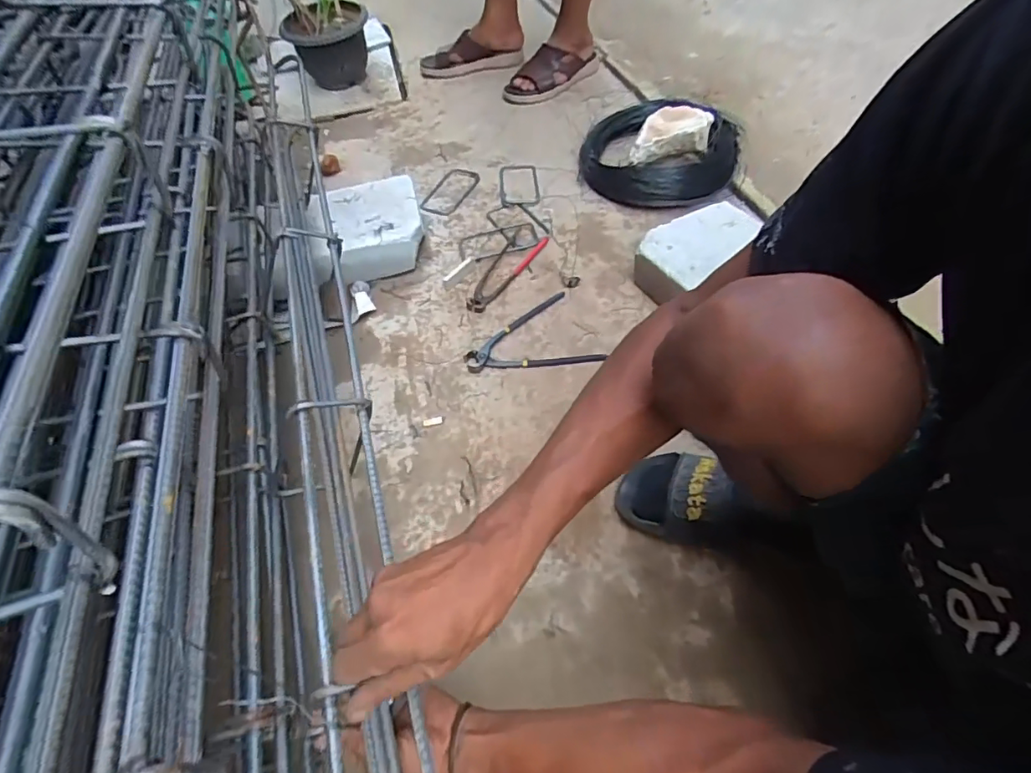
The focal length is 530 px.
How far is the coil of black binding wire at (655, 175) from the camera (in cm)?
103.6
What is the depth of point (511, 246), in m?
0.924
